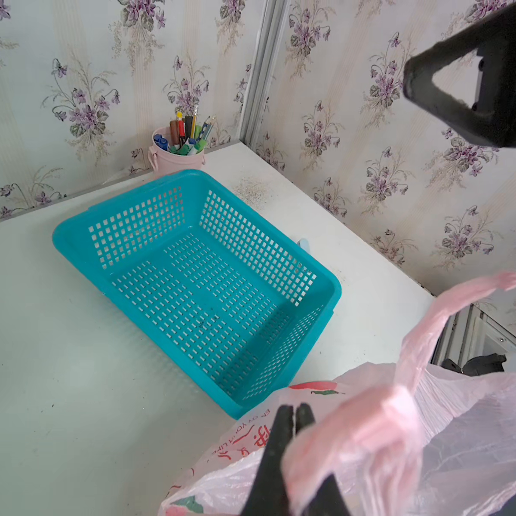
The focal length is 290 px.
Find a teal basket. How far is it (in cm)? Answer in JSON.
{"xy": [221, 289], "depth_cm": 52.0}
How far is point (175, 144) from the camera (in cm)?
57.6
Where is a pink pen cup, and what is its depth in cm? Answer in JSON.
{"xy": [167, 164], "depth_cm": 53.8}
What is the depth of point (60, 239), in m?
0.37
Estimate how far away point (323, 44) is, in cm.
68.1
